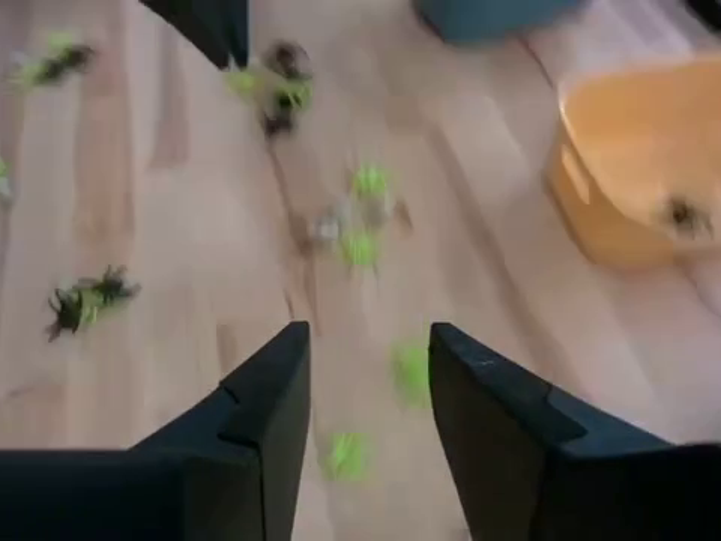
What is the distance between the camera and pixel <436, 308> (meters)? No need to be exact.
0.28 meters
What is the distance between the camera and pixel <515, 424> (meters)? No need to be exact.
0.07 meters
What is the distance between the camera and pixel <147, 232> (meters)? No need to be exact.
0.30 meters
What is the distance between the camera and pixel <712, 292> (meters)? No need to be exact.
0.28 meters
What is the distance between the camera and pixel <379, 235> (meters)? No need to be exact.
0.30 meters
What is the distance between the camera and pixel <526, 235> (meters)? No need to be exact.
0.30 meters
